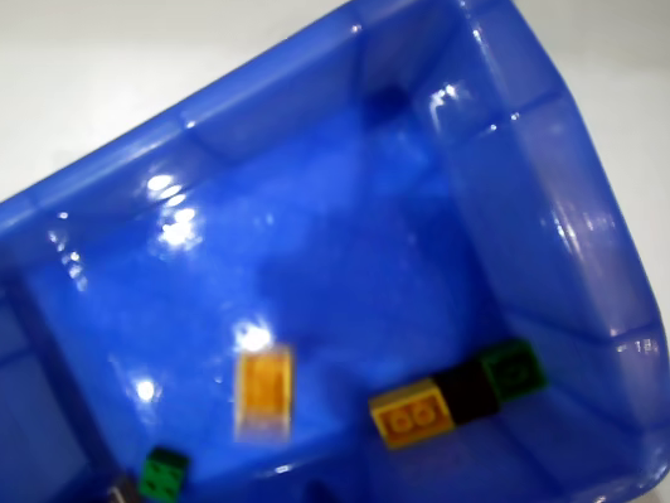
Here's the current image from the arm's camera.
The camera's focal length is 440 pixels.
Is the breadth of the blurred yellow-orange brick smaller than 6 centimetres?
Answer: yes
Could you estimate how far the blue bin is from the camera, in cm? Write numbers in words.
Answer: eleven centimetres
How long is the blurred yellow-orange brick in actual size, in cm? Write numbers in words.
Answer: four centimetres
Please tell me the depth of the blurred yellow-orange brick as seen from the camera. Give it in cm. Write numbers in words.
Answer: twenty centimetres
